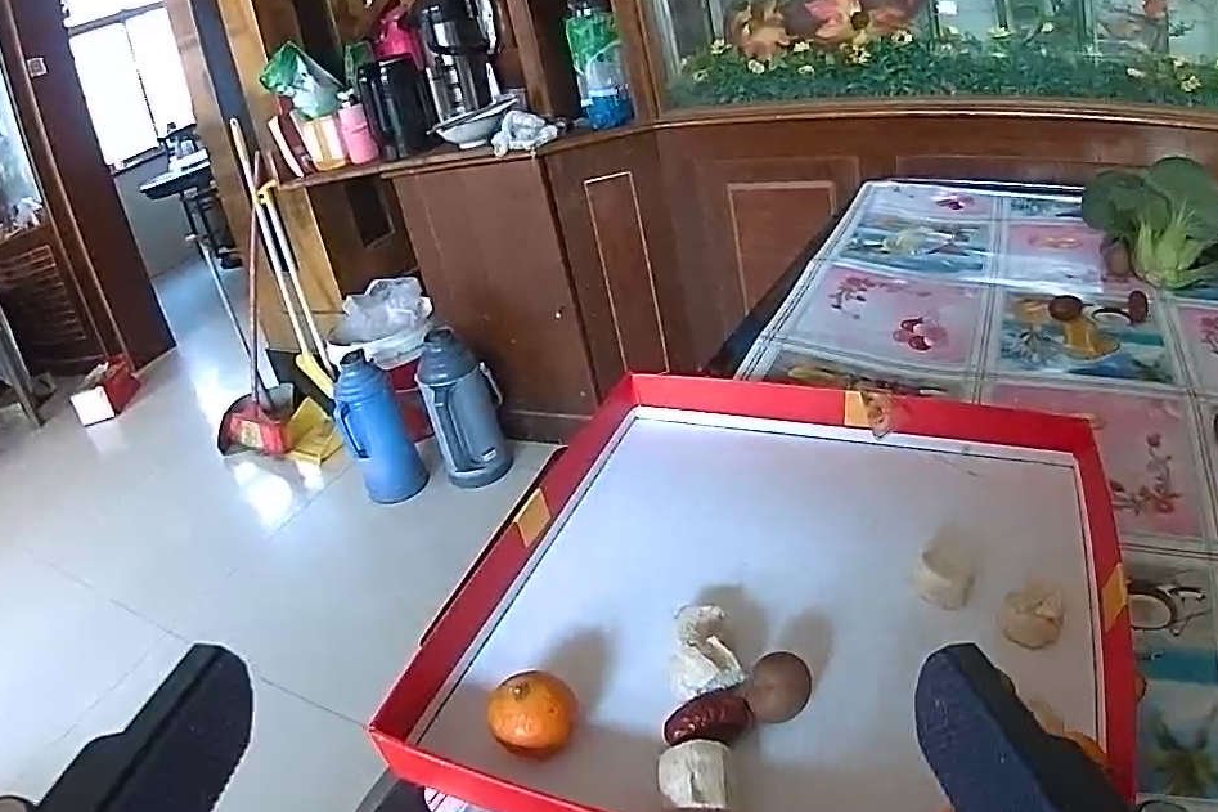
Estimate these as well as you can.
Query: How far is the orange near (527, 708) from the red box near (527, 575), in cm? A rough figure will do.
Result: 10 centimeters
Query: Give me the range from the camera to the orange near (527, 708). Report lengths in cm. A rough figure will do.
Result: 26 centimeters
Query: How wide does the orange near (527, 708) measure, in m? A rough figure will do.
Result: 0.03 meters
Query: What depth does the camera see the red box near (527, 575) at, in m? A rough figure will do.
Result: 0.36 meters
